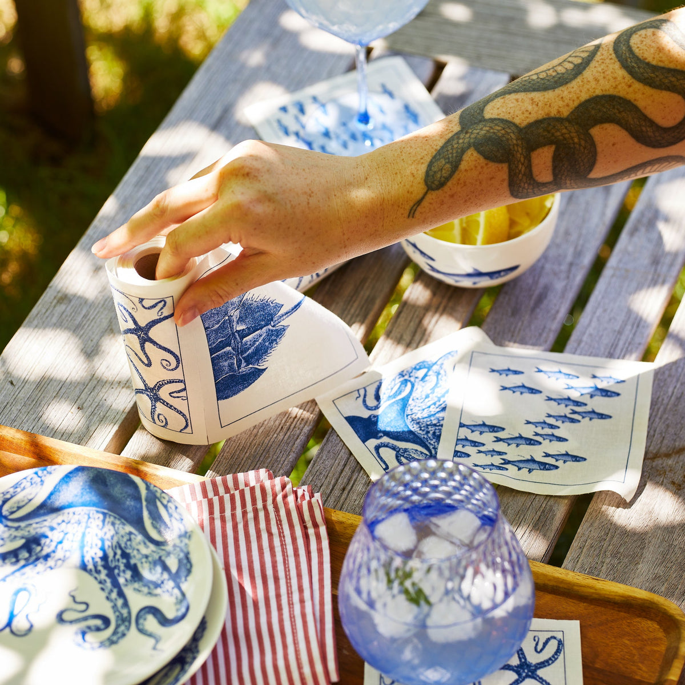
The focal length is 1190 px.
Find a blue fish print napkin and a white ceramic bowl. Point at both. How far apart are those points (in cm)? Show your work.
Blue fish print napkin: pixel (548, 420), depth ≈ 78.7 cm
White ceramic bowl: pixel (482, 256), depth ≈ 83.2 cm
Difference in the image plane ≈ 11.8 cm
Depth difference = 83.2 - 78.7 = 4.5 cm
Distance = √(difference in the image plane² + depth difference²) = √(11.8² + 4.5²) = 12.6 cm
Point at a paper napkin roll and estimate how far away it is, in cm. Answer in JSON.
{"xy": [222, 349], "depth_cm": 75.5}
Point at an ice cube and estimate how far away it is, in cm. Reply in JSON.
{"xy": [456, 526], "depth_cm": 62.6}
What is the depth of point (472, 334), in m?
0.841
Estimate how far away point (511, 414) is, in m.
0.792
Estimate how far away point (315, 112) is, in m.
0.983
